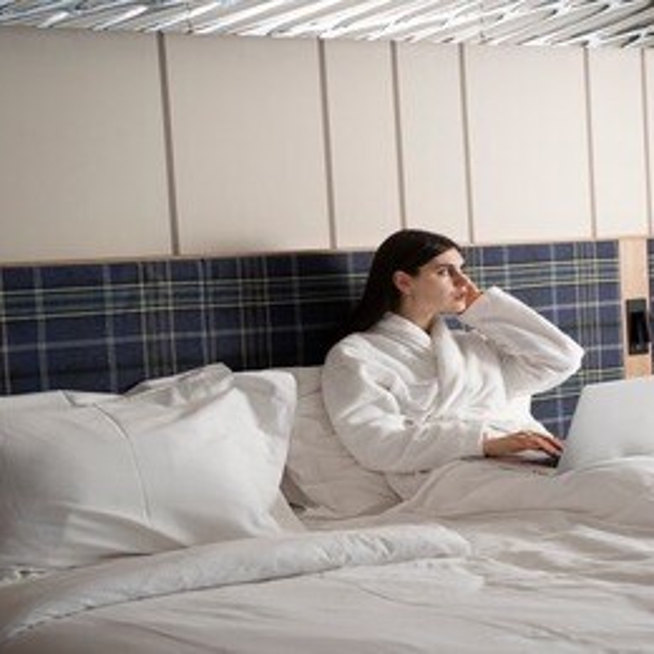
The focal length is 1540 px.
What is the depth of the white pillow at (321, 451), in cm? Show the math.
Edges: (282, 369), (372, 515)
Actual size ≈ 38.7 cm
Size in pixels = √((372 − 282)² + (515 − 369)²) = 172 px
Distance from the camera = focal length × actual size / size in pixels = 1540 × 38.7 / 172 = 346.5 cm
